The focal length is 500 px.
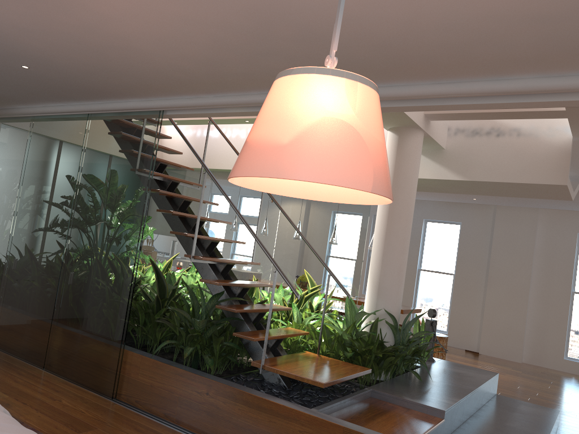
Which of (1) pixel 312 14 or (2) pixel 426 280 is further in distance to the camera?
(2) pixel 426 280

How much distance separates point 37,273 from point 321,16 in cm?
371

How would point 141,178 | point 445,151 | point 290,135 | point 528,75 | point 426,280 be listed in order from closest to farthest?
point 290,135 → point 528,75 → point 141,178 → point 445,151 → point 426,280

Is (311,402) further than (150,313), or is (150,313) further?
(150,313)

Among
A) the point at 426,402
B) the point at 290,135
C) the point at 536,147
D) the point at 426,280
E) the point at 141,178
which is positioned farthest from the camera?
the point at 426,280

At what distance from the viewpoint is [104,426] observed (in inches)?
131

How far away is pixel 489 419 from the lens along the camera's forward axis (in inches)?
170

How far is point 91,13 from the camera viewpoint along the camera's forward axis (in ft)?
8.11

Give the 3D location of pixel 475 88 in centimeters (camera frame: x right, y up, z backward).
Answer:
(96, 66, -257)

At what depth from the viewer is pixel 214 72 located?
3068mm

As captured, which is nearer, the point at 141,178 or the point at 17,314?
the point at 141,178

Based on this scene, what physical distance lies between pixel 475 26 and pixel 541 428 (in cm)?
367

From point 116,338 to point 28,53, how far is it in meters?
2.13

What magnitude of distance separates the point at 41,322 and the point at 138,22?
10.1ft

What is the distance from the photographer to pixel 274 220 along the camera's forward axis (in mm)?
6267

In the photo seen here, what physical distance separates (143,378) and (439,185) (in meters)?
3.54

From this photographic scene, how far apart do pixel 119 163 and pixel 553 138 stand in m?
3.85

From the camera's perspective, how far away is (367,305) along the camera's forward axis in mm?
4464

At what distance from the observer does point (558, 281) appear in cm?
856

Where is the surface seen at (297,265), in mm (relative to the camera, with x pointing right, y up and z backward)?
(91, -579, -6002)

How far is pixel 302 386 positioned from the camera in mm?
3742

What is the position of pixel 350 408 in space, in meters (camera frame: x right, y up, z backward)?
(0.43, -1.33, -3.48)

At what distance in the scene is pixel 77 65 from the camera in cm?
335
